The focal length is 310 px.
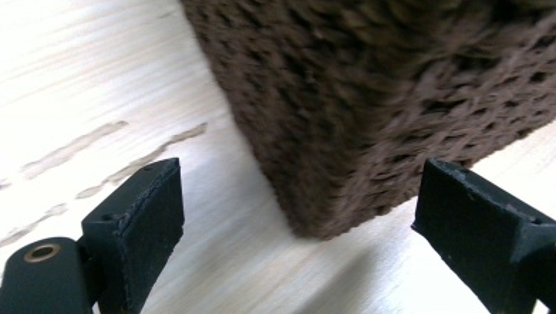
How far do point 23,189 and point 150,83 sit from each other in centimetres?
7.2

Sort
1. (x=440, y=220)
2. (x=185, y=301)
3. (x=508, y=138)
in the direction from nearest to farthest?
(x=440, y=220)
(x=185, y=301)
(x=508, y=138)

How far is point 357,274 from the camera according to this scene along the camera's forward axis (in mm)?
118

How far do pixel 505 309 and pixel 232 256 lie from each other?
0.08 meters

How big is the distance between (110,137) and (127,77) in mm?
36

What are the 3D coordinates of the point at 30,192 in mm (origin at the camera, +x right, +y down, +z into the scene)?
(-101, 15, 124)

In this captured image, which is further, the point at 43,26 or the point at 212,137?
the point at 43,26

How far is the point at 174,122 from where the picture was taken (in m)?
0.14

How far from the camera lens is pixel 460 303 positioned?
0.12 meters

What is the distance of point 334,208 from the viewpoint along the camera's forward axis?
0.311 feet

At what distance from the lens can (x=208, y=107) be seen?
150mm

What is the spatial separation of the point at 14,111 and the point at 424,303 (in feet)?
0.64

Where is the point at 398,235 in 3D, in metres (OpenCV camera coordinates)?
(0.049, 0.032, 0.127)

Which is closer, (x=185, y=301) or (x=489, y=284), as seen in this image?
(x=489, y=284)

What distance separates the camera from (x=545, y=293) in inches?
2.48

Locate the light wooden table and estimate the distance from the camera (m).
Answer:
(63, 70), 0.155 m

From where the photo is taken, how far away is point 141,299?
71mm

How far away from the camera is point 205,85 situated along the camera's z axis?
0.16m
